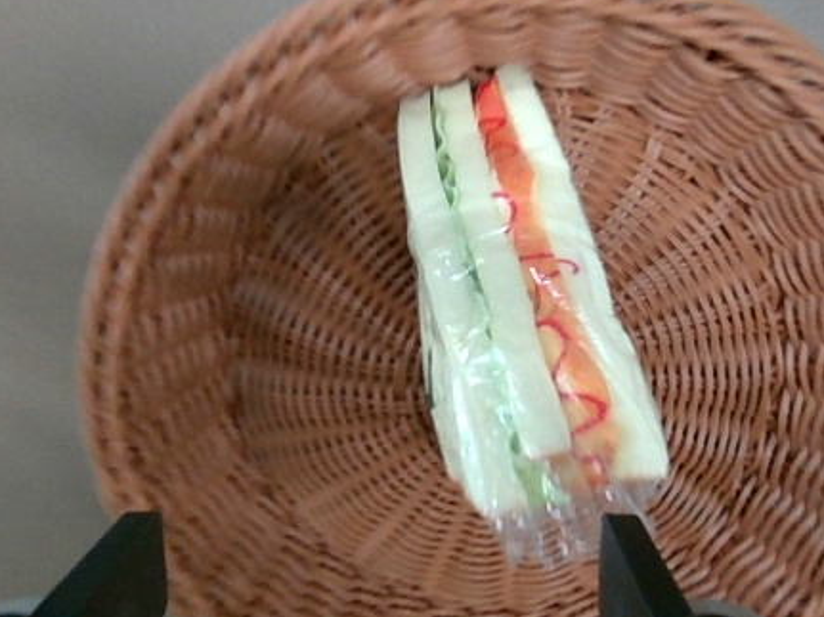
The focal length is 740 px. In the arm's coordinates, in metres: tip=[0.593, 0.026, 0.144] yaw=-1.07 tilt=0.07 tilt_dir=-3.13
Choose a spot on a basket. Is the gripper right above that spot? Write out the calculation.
Basket: at (767, 232)
Going straight down, the gripper lands at: (420, 350)
Gap right in the image ≈ 0.130 m
Gap up in the image ≈ 0.045 m
Image right, in the arm's axes = (cos(yaw), sin(yaw)) = (cos(-1.07), sin(-1.07)) = (0.480, -0.877)
Image up, in the arm's axes = (-sin(yaw), cos(yaw)) = (0.877, 0.480)
Move = gap right × image right + gap up × image up = 0.130 × (0.480, -0.877) + 0.045 × (0.877, 0.480) = (0.102, -0.092) m
New position = tip + move = (0.593, 0.026) + (0.102, -0.092) = (0.695, -0.066) m
Distance to move = √(0.102² + (-0.092)²) = 0.137 m
Lined up (within 0.02 m)? 0.137 ≥ 0.02, so no
